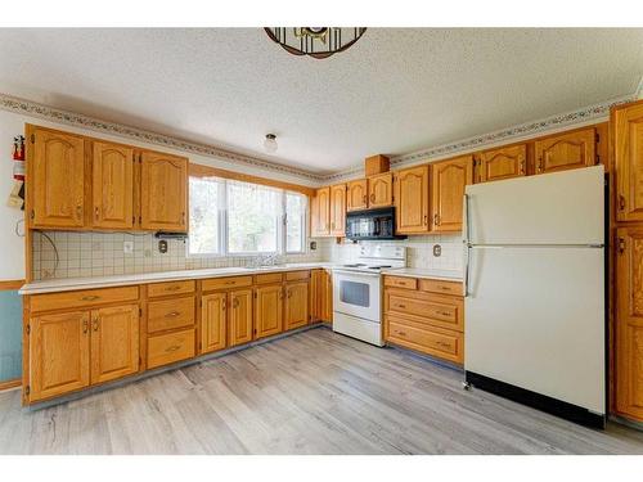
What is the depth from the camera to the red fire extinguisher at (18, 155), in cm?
225.8
